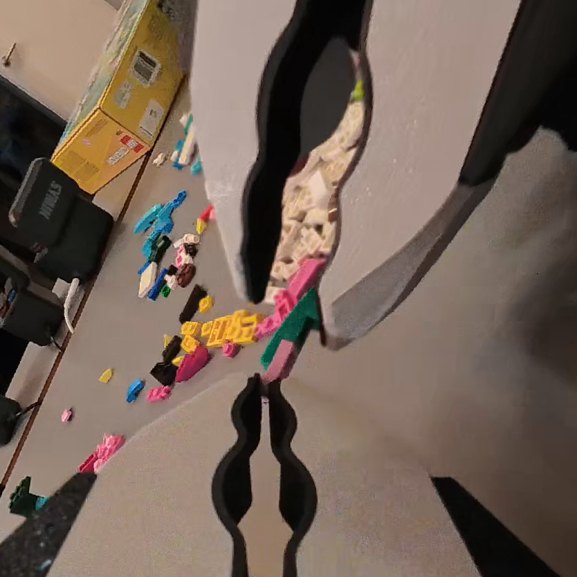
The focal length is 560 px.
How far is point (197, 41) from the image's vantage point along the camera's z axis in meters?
0.14

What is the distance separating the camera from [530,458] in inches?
5.35

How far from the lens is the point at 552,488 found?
12.8 cm

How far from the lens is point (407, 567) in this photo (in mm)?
72

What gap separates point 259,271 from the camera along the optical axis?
0.16 m

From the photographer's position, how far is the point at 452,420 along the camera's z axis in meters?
0.16

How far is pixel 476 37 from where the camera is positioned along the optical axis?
10.9 centimetres

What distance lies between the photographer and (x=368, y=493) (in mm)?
87
